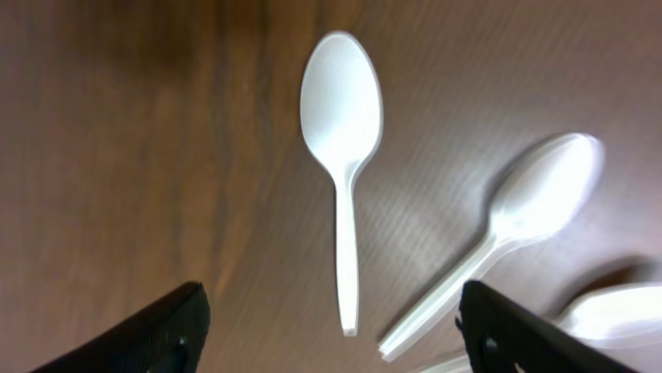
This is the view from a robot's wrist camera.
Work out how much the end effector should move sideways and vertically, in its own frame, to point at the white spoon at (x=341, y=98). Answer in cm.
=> The gripper should go 0.6 cm right and 4.4 cm up.
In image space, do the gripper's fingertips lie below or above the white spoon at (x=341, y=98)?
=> The gripper's fingertips appear below the white spoon at (x=341, y=98) in the picture.
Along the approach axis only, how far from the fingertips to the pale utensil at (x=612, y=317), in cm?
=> 7.4 cm in the pointing direction.
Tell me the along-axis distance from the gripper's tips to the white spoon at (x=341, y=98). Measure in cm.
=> Approximately 8.1 cm.
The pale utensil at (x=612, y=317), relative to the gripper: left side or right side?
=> For the pale utensil at (x=612, y=317), it's right.
